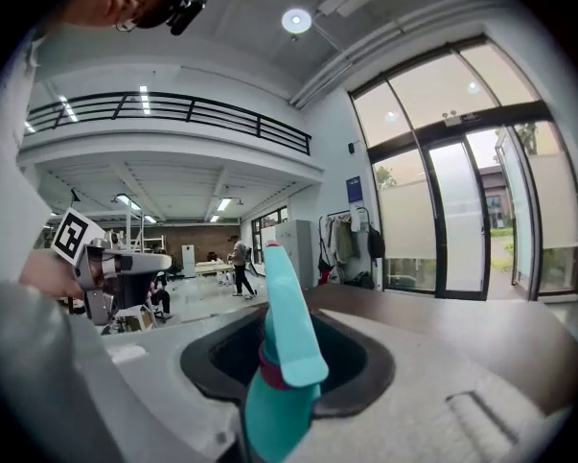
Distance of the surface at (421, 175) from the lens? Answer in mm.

1727 millimeters

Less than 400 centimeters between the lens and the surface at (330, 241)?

yes

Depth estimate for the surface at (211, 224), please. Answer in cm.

559.5 centimeters

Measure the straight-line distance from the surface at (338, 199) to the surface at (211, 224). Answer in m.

5.083 meters

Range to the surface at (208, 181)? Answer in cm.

295.7 centimeters

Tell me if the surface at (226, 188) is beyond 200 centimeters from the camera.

yes

